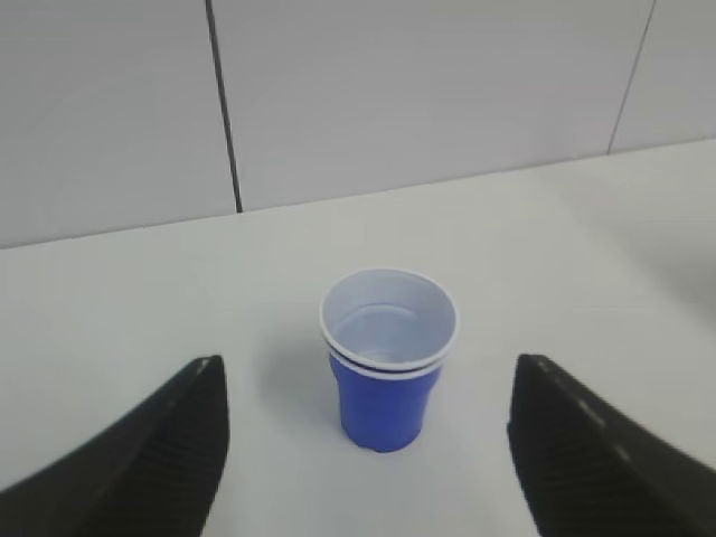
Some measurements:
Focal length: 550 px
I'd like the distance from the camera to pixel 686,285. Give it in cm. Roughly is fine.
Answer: That's 43 centimeters.
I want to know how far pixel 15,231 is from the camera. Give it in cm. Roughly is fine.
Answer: Its depth is about 44 centimeters.
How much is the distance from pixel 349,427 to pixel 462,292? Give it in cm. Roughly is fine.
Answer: Estimated: 15 centimeters.
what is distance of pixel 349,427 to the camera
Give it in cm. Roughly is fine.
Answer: 31 centimeters or so.
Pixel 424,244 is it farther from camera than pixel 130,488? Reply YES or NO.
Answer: YES
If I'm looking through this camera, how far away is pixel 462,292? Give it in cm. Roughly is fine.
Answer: Roughly 42 centimeters from the viewpoint.
